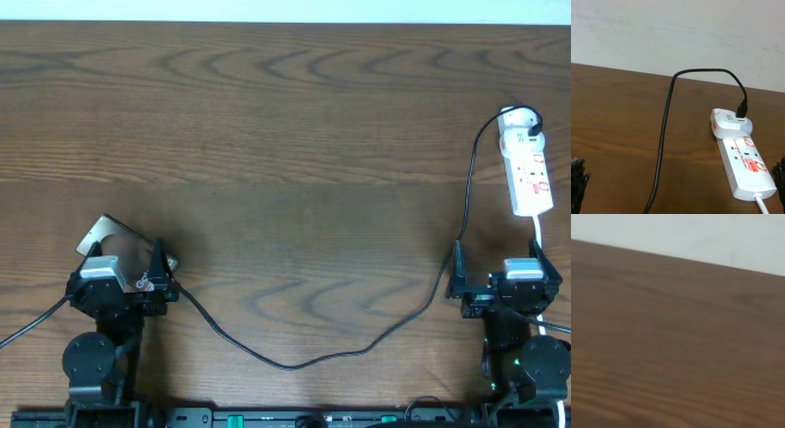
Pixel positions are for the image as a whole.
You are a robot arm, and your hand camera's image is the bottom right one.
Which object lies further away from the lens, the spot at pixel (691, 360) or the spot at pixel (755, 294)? the spot at pixel (755, 294)
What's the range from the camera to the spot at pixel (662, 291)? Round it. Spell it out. twenty-one inches
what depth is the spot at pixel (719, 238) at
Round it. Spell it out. twenty-three inches
